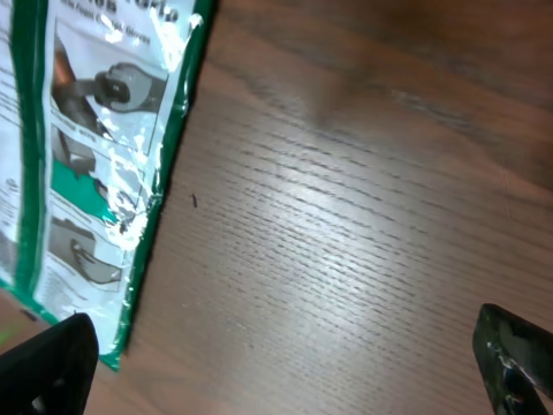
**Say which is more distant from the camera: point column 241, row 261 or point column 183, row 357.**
Point column 183, row 357.

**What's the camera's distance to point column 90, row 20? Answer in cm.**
14.9 cm.

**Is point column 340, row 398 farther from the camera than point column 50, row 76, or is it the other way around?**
Point column 340, row 398.

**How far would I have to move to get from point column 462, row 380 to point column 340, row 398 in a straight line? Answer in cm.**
6.2 cm.

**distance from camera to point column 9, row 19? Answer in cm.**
16.3 cm.

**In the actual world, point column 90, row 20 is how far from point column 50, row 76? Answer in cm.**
3.5 cm.

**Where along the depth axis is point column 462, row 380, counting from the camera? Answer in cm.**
15.8 cm.

